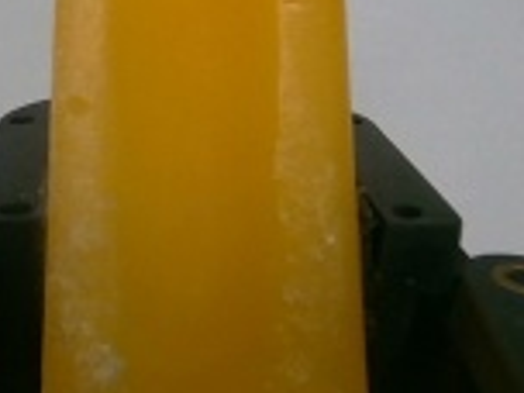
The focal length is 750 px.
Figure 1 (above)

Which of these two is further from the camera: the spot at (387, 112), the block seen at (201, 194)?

Between the spot at (387, 112) and the block seen at (201, 194), the one lying at greater depth is the spot at (387, 112).

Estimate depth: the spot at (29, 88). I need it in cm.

The distance between the lens and the spot at (29, 88) is 19.4 cm.

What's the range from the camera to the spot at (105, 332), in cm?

Along the camera's viewing axis, the spot at (105, 332) is 7.3 cm out.

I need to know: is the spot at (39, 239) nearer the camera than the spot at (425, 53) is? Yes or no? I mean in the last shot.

Yes.

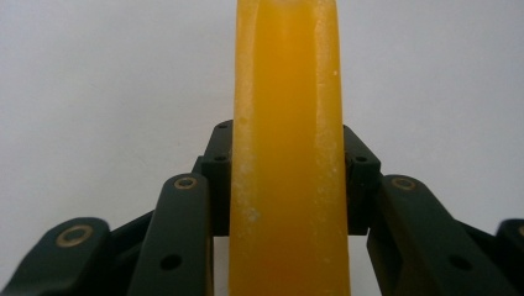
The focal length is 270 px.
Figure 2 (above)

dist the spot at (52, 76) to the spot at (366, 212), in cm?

The distance from the spot at (52, 76) to the spot at (366, 212) is 16.4 cm.

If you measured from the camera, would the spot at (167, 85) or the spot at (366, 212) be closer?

The nearer to the camera, of the spot at (167, 85) and the spot at (366, 212), is the spot at (366, 212).

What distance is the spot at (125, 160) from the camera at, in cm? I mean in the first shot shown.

From the lens, the spot at (125, 160) is about 7.7 cm away.

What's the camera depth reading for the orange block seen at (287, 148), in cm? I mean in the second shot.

The orange block seen at (287, 148) appears at a camera distance of 7.6 cm.

